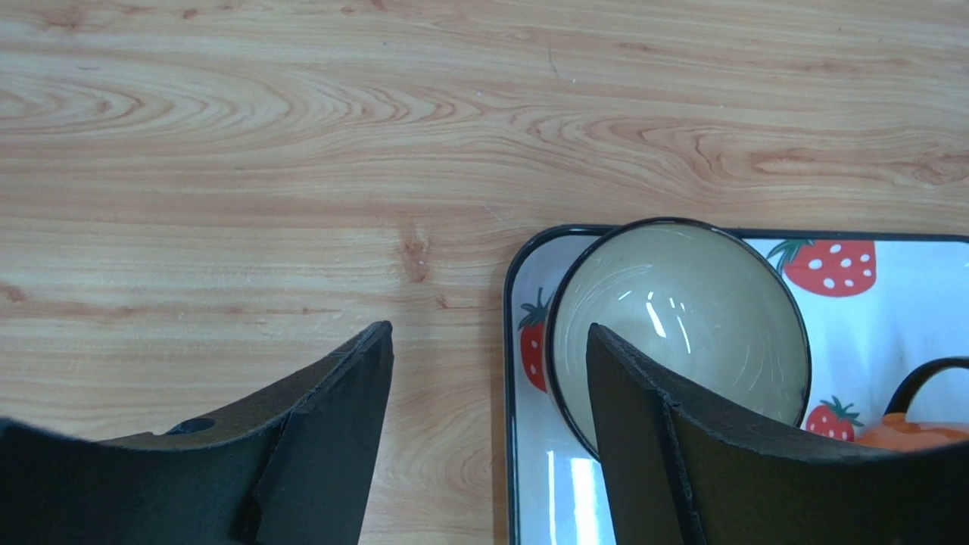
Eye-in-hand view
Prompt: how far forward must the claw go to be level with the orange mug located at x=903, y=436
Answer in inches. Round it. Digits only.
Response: 1

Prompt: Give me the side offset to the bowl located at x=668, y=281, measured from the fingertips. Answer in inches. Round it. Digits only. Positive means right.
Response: 4

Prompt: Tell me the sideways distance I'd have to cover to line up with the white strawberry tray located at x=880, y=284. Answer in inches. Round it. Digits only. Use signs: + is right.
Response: 10

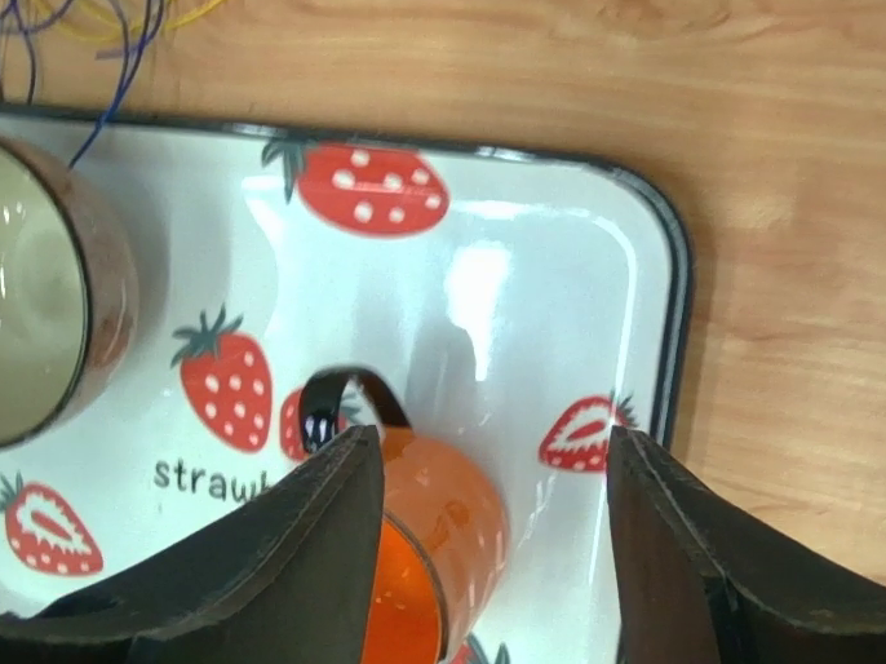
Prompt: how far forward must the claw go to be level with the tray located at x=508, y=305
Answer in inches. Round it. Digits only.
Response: 6

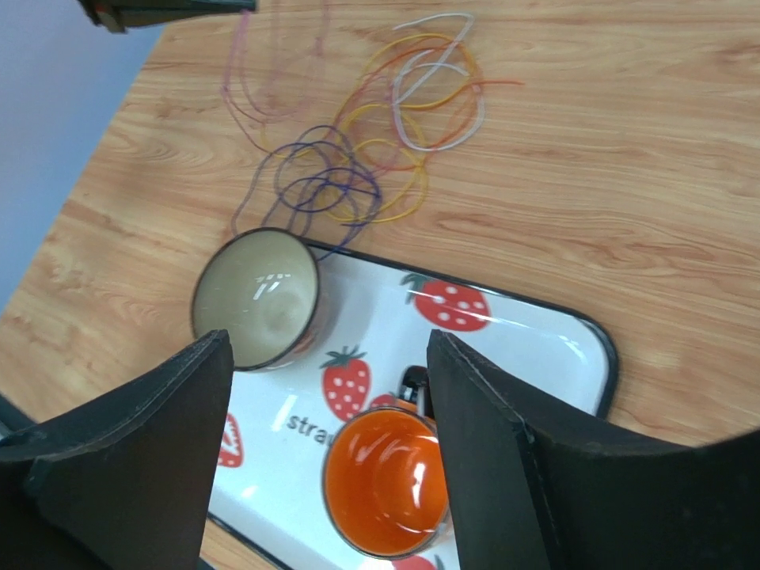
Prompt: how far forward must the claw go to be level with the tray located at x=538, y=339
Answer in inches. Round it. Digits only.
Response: 5

